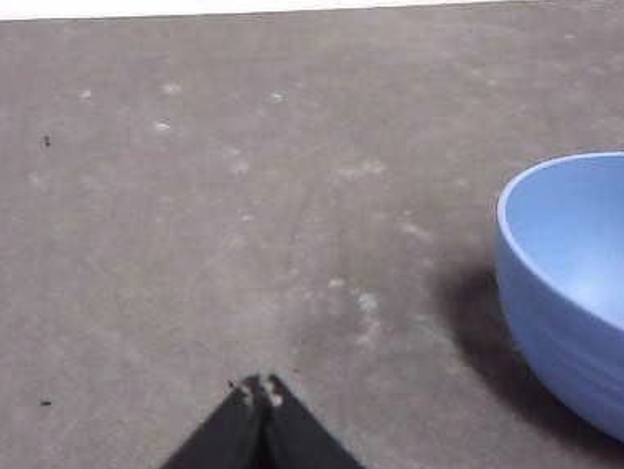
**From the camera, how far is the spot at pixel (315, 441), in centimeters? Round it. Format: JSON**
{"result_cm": 10}

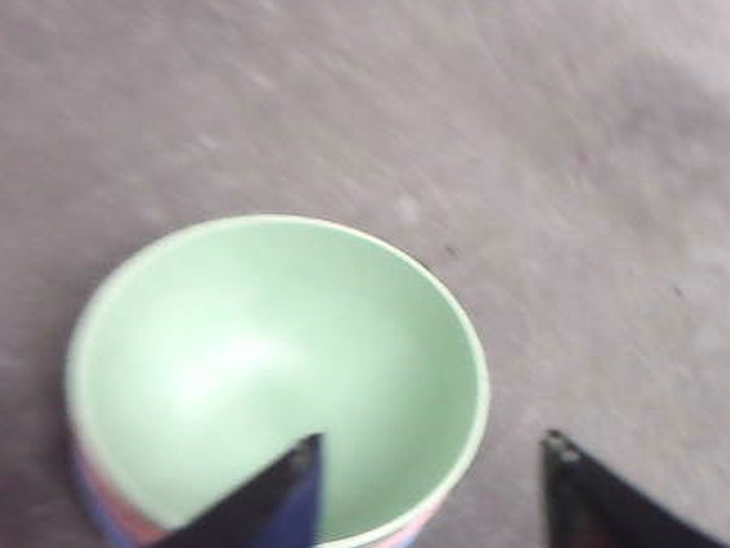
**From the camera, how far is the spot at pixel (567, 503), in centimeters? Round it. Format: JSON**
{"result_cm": 11}

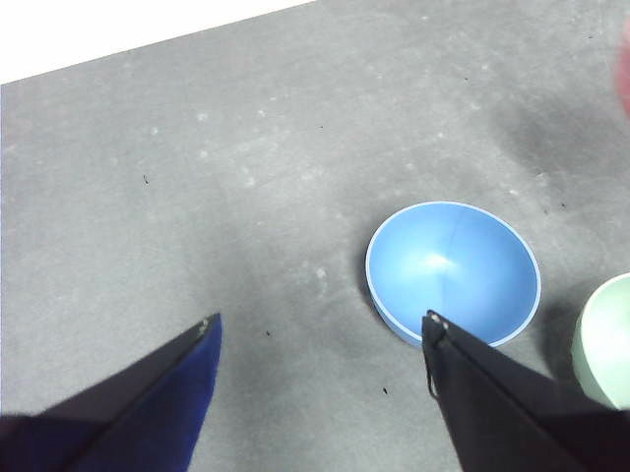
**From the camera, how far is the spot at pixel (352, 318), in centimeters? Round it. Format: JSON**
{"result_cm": 45}

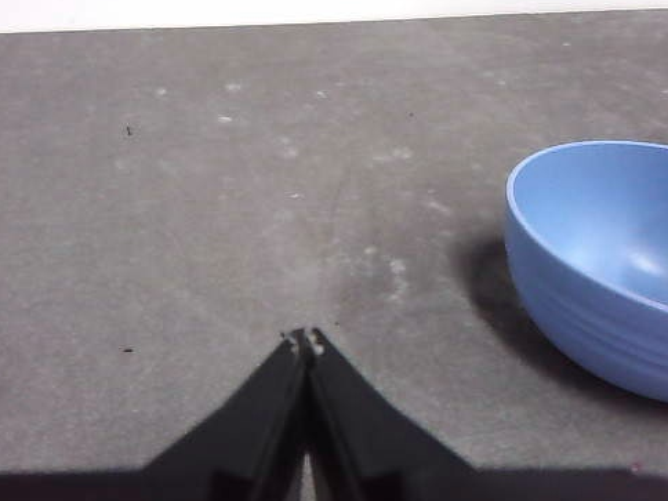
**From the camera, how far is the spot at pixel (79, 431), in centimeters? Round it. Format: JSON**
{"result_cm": 26}

